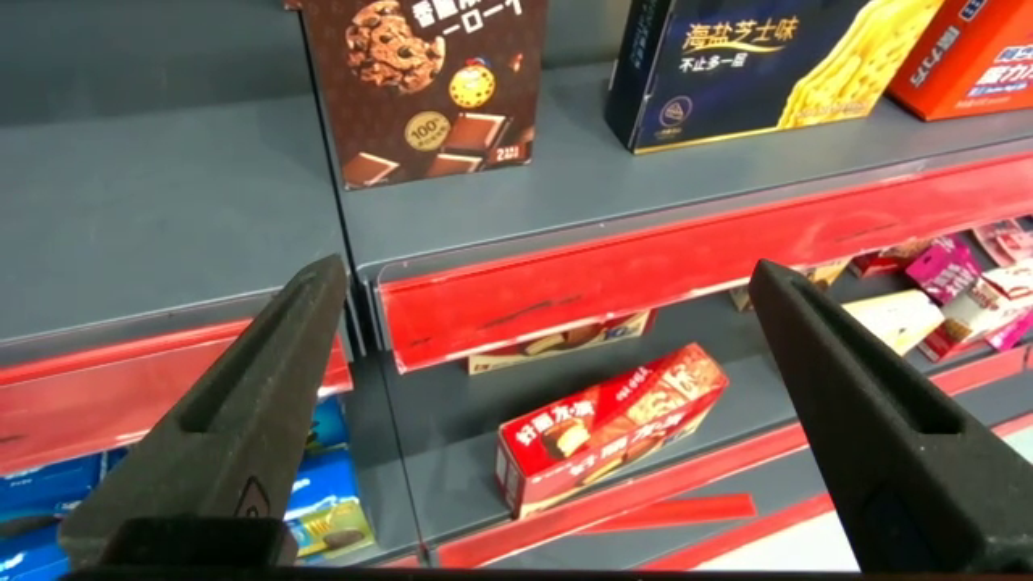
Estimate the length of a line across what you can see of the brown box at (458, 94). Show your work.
Real size ≈ 8.0 cm
Edge pixels: (322, 94), (536, 94)
Size in the image = 536 − 322 = 214 px
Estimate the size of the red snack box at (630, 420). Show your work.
Real size ≈ 23.8 cm
Edge pixels: (498, 477), (727, 380)
Size in the image = √((727 − 498)² + (477 − 380)²) = 249 px
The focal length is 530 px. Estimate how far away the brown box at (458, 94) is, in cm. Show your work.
Depth = focal length × real size / size in the image = 530 × 8.0 / 214 = 19.8 cm
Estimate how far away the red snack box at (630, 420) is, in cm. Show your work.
Depth = focal length × real size / size in the image = 530 × 23.8 / 249 = 50.7 cm
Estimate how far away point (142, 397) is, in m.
0.183
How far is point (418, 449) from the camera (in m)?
0.552
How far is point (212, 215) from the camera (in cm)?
20.9
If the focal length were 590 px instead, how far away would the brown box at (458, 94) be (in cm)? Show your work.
Depth = focal length × real size / size in the image = 590 × 8.0 / 214 = 22.1 cm
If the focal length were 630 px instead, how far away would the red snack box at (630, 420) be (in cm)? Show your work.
Depth = focal length × real size / size in the image = 630 × 23.8 / 249 = 60.2 cm
